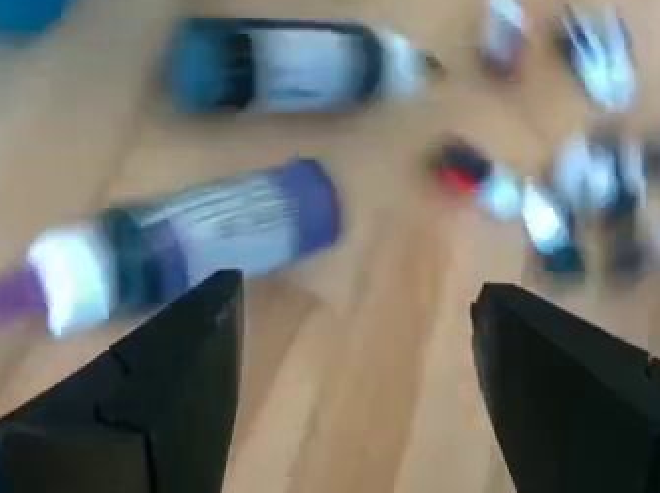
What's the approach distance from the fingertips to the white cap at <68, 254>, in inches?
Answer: Approx. 2.1in.
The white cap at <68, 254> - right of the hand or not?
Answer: No
